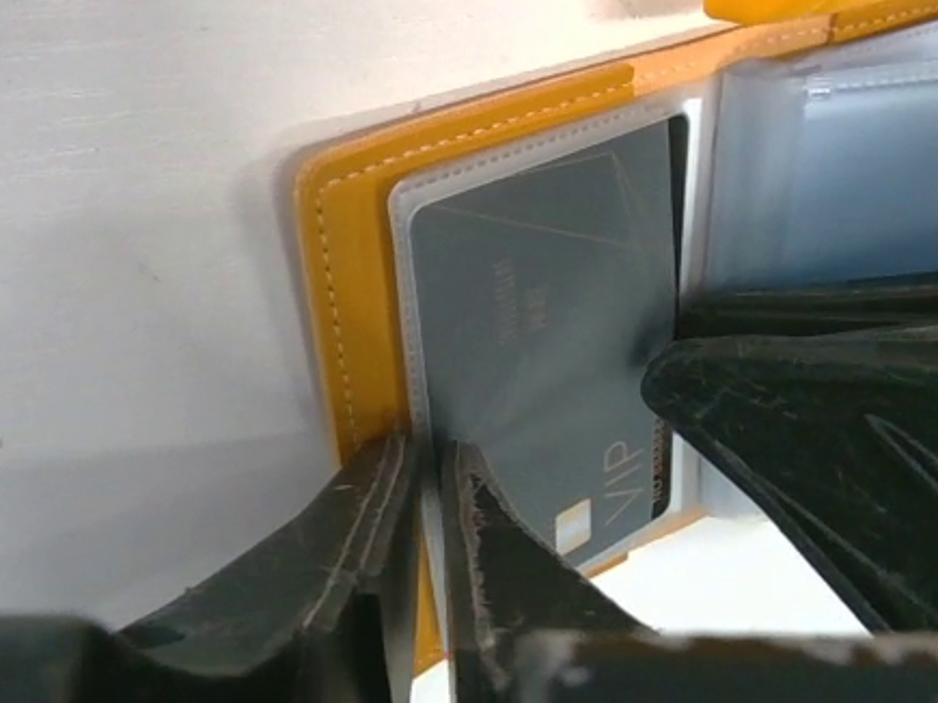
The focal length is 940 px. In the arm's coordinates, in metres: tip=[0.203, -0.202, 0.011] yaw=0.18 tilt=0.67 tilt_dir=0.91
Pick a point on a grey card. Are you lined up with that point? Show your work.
Grey card: pixel (535, 244)
Where the gripper would land if lowered vertically: (418, 446)
Gap right in the image ≈ 0.020 m
Gap up in the image ≈ 0.032 m
Image right, in the arm's axes = (cos(yaw), sin(yaw)) = (cos(0.18), sin(0.18)) = (0.984, 0.179)
Image up, in the arm's axes = (-sin(yaw), cos(yaw)) = (-0.179, 0.984)
Move = gap right × image right + gap up × image up = 0.020 × (0.984, 0.179) + 0.032 × (-0.179, 0.984) = (0.014, 0.035) m
Target = tip + move = (0.203, -0.202) + (0.014, 0.035) = (0.217, -0.167) m
Length of the move = √(0.014² + 0.035²) = 0.038 m
Lined up (within 0.02 m)? 0.038 ≥ 0.02, so no
